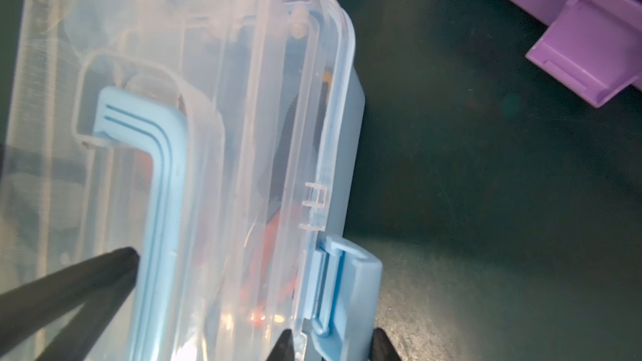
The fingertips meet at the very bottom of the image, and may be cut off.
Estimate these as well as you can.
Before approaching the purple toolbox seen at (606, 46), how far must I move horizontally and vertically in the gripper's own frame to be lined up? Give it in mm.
right: 153 mm; up: 100 mm
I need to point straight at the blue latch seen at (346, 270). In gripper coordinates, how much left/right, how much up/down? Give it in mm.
right: 9 mm; up: 22 mm
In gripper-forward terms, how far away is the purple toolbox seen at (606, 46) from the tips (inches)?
3.7 in
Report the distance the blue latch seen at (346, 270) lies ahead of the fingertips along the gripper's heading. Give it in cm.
1.5 cm
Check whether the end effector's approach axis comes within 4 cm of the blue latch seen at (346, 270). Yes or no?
yes
